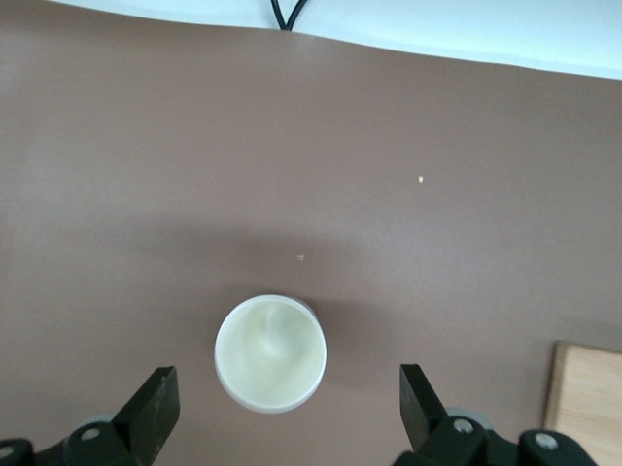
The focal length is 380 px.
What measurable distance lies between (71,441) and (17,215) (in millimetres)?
342

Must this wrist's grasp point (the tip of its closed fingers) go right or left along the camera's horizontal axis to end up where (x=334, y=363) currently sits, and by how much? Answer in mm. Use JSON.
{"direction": "right", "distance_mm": 29}

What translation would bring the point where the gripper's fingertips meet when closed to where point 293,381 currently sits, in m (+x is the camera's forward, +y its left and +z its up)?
(0.159, 0.006, -0.067)

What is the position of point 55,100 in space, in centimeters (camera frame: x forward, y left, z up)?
(35.7, 24.7, 12.9)

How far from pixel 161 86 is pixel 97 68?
67 mm

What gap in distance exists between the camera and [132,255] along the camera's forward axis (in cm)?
34.5

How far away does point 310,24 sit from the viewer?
34.9 centimetres

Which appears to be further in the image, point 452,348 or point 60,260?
point 60,260

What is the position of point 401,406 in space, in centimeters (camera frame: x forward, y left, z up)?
(14.5, -3.4, -6.7)

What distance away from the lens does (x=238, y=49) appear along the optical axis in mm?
347

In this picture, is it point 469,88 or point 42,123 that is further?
point 42,123

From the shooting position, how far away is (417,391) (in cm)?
12.3

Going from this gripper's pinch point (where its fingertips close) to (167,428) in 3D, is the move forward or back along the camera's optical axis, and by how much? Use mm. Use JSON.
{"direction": "back", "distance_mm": 26}

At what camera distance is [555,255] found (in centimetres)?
32.0

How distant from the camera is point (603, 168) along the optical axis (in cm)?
32.1

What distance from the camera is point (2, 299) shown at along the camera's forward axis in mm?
352

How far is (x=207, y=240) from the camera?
34.2 centimetres

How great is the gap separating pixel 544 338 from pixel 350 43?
0.311m

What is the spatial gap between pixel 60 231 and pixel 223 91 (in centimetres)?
20.1

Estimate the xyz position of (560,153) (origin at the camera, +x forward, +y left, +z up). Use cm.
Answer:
(32.4, -21.5, 7.0)

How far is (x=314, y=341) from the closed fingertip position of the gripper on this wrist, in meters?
0.169

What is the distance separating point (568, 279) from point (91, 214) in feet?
1.412

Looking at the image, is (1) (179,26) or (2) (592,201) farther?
(1) (179,26)

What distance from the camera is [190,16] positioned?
1.158 feet

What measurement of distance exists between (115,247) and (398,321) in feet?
0.876
